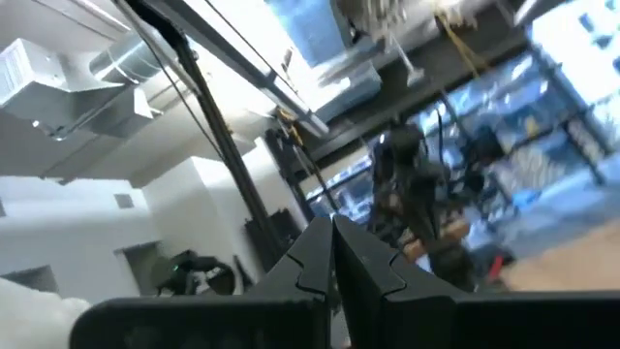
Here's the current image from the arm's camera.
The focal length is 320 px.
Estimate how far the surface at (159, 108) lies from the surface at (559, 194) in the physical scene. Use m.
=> 5.11
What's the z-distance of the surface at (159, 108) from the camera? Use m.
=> 3.43
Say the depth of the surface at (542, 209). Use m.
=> 3.92
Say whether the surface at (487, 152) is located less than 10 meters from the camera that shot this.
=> yep
